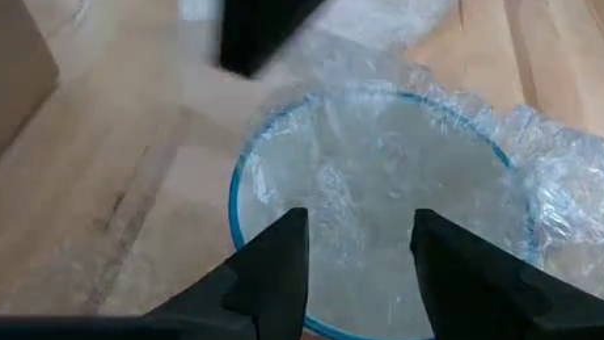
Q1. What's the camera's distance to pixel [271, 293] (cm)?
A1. 6.6 cm

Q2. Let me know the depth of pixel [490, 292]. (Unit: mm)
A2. 67 mm

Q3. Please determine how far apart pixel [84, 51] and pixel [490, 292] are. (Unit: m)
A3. 0.283 m

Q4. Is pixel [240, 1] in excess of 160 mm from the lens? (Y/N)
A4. N

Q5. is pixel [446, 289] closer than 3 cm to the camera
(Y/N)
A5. N

